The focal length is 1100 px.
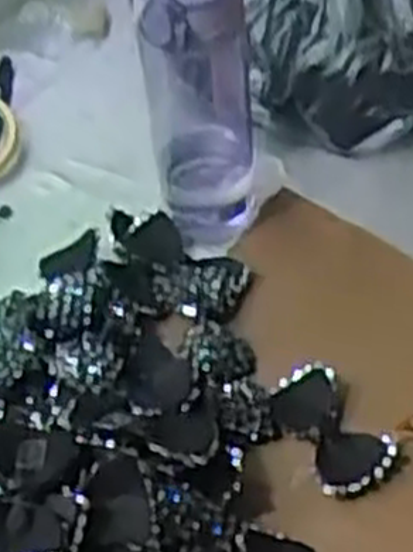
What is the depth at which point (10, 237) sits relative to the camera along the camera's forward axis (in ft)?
2.783

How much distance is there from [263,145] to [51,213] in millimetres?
171

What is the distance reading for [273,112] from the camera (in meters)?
0.873

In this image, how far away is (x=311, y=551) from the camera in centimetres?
64.4

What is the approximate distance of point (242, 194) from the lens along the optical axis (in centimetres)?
82.5

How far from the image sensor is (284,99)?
34.26 inches

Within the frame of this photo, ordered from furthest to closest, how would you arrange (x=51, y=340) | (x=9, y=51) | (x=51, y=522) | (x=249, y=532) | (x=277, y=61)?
(x=9, y=51) > (x=277, y=61) > (x=51, y=340) > (x=249, y=532) > (x=51, y=522)

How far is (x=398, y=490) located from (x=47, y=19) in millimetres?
545

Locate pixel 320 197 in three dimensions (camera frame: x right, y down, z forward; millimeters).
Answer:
(88, -60, 860)

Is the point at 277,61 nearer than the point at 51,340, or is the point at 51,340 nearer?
the point at 51,340

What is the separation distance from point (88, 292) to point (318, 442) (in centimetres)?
18.6

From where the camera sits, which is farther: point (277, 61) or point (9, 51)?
point (9, 51)

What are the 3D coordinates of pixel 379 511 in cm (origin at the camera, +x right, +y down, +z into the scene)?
(10.6, 14.4, 66.2)

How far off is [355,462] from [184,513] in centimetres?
13.1

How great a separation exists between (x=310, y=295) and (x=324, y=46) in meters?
0.185

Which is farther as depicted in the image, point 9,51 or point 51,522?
point 9,51

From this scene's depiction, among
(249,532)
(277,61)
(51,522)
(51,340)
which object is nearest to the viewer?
(51,522)

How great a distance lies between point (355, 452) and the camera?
68.4 centimetres

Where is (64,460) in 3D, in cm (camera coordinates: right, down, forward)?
(-7.4, 9.6, 57.9)

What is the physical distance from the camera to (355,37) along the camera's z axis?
849 mm

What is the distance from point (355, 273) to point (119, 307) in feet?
0.570

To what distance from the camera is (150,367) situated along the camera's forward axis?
719mm

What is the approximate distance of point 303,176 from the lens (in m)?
0.870
